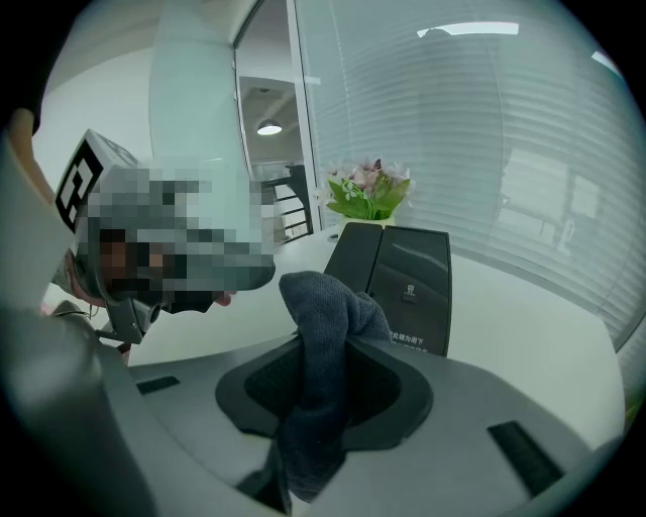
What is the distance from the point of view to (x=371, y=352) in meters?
0.074

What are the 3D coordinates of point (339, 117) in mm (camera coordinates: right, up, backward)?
(45, 418, -356)

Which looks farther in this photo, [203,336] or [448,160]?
[448,160]

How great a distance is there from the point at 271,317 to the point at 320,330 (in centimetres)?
13.5

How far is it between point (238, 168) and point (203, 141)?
35.7 cm

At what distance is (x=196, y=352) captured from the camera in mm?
147

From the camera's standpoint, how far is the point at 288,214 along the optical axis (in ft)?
5.959

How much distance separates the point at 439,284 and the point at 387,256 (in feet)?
0.180

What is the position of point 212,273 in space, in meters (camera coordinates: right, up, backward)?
(-0.070, -0.009, -0.083)

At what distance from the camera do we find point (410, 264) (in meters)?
0.133

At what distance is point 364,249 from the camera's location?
15.7 centimetres

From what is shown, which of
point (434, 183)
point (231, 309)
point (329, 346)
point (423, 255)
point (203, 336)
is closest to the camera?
point (329, 346)

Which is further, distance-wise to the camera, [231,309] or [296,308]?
[231,309]

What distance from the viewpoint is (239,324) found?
0.627 feet

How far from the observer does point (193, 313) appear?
20.9cm

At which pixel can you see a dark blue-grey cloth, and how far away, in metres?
[328, 334], 0.091 metres

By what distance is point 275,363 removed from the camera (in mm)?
66
